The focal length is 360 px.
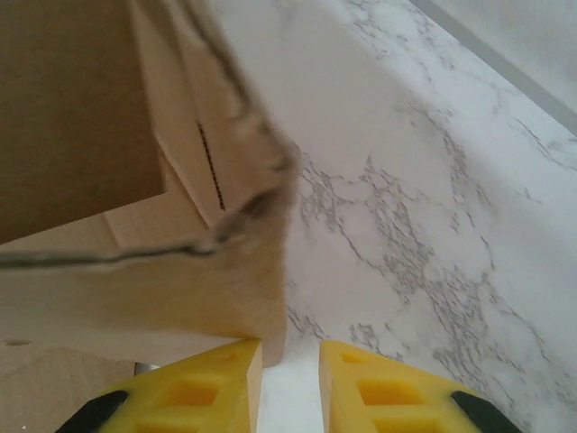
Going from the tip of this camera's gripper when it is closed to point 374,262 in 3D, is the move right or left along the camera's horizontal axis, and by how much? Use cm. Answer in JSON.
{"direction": "right", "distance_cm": 4.6}

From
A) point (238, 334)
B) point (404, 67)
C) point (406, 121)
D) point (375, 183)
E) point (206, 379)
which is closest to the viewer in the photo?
point (206, 379)

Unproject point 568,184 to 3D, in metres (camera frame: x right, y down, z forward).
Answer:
(0.173, -0.022, 0.217)

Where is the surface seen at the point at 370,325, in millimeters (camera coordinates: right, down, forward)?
(41, 53, 176)

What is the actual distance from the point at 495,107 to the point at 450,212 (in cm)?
9.5

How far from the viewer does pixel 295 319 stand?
17.6 cm

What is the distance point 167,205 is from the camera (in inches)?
7.71

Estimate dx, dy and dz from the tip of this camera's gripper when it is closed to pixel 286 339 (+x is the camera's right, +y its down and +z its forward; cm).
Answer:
(-0.2, 2.2, 7.9)

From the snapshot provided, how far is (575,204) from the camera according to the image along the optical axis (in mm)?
210

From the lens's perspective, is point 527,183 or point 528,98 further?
point 528,98

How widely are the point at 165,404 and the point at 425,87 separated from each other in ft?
0.830

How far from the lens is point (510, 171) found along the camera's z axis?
0.219m

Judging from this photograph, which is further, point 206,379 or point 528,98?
point 528,98

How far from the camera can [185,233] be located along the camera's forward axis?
0.621 ft

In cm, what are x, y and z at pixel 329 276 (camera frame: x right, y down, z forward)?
(2.2, 3.0, 18.6)

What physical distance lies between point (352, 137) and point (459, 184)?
0.071 meters

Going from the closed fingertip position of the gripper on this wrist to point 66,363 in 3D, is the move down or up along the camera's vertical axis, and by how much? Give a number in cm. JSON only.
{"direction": "down", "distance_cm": 3.0}

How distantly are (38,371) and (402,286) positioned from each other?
0.584ft

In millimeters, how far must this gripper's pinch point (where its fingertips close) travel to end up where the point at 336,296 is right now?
92

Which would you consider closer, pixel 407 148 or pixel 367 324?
pixel 367 324

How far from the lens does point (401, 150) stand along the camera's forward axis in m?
0.223

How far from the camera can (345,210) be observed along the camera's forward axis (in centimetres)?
20.3

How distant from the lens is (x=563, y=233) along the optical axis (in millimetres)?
202

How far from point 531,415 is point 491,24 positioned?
0.277 m

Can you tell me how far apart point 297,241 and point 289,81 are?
0.389 feet

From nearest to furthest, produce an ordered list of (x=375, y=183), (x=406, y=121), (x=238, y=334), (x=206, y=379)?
(x=206, y=379), (x=238, y=334), (x=375, y=183), (x=406, y=121)

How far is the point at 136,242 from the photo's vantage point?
185 millimetres
